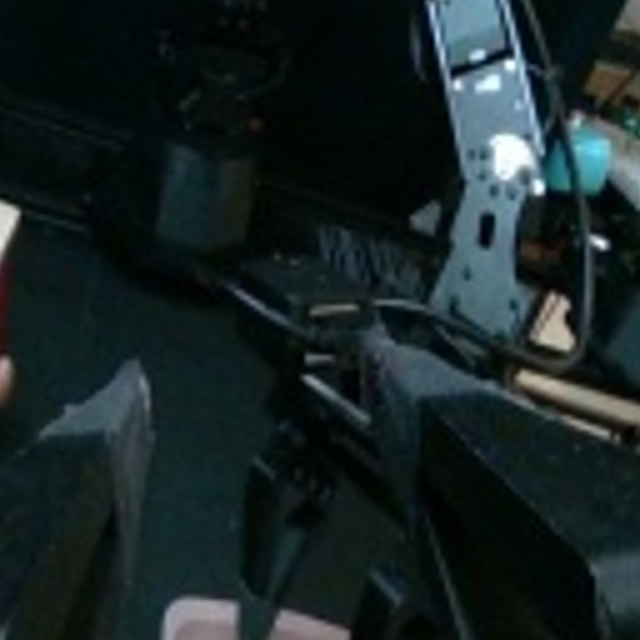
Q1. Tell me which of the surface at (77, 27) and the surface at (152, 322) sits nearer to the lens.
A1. The surface at (152, 322) is nearer the lens.

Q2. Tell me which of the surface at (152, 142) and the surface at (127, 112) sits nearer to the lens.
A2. The surface at (152, 142) is nearer the lens.

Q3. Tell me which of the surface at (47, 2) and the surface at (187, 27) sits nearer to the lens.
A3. The surface at (187, 27) is nearer the lens.

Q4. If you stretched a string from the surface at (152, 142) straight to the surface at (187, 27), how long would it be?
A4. Close to 8.7 cm.

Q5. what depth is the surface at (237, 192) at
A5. 73.5 cm, roughly.

